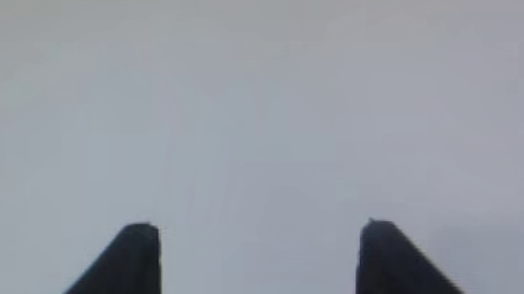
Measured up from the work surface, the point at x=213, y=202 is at 0 mm.
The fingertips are 222 mm off the work surface.
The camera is 336 mm above the work surface.
